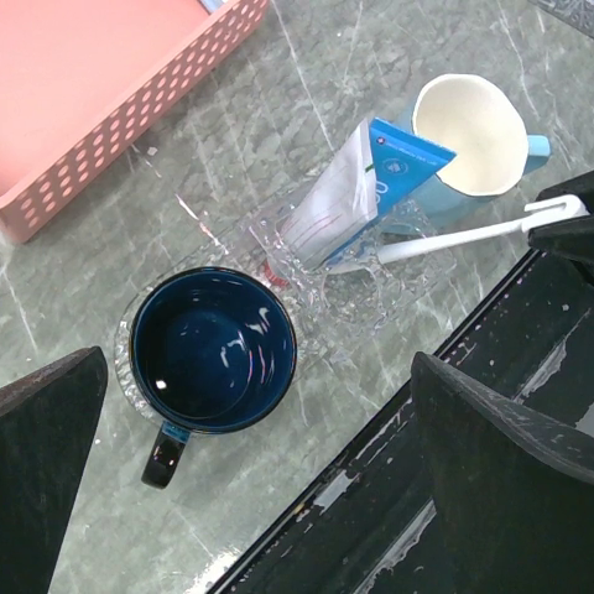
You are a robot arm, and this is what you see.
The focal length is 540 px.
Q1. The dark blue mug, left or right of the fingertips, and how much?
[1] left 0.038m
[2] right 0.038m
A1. 1

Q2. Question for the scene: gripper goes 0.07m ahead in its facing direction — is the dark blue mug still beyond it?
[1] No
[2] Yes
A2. 2

